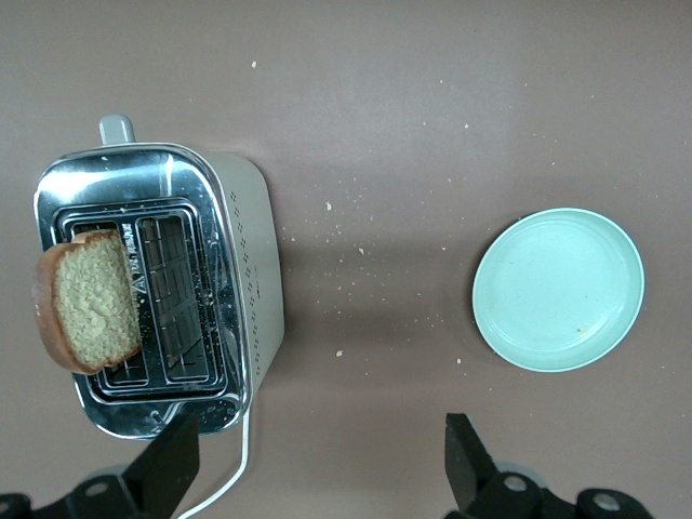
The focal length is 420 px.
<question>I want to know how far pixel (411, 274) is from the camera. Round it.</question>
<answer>Depth: 51 cm.</answer>
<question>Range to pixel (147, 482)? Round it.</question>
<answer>Its depth is about 11 cm.</answer>
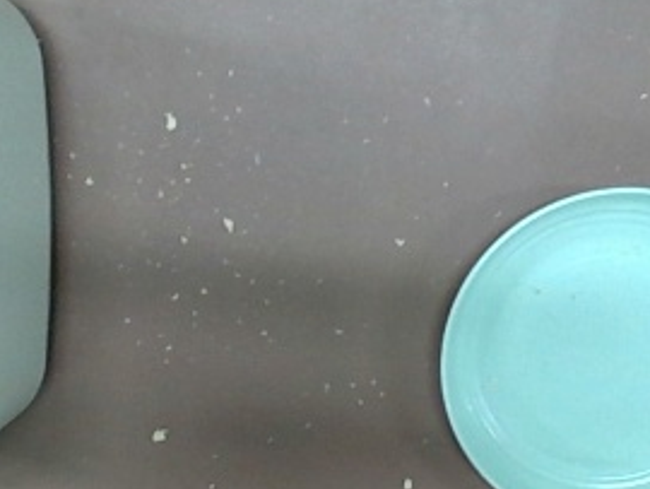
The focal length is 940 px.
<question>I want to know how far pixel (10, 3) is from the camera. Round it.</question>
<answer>Depth: 50 cm.</answer>
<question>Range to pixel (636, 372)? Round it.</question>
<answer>Its depth is about 53 cm.</answer>
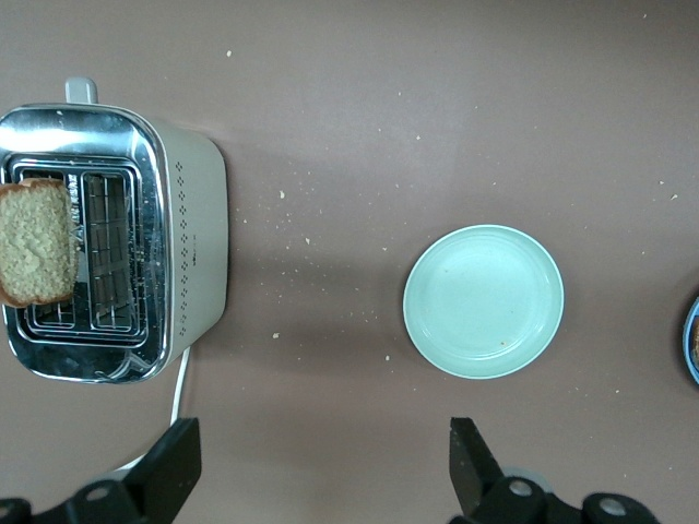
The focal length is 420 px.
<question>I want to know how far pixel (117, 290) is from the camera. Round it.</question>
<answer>Depth: 40 cm.</answer>
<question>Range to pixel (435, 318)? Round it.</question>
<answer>Its depth is about 55 cm.</answer>
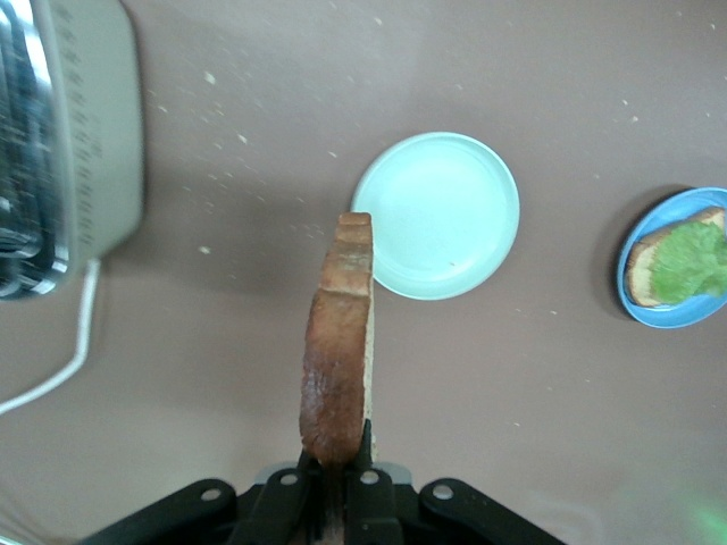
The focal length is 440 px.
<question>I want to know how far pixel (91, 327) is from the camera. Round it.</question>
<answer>Depth: 52 cm.</answer>
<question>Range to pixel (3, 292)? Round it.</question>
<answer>Its depth is about 32 cm.</answer>
